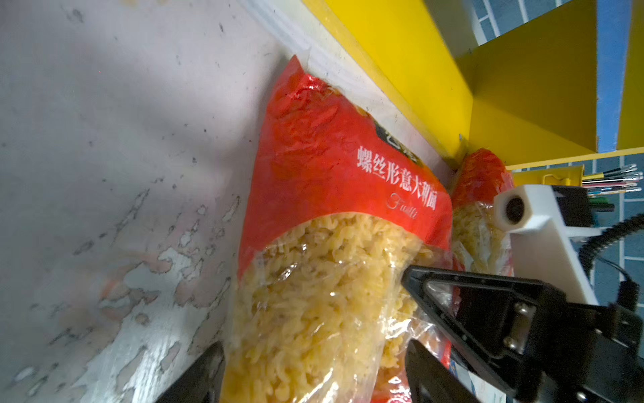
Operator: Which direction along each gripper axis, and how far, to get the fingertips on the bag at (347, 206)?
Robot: right by 2.0 centimeters; up by 3.9 centimeters; forward by 5.0 centimeters
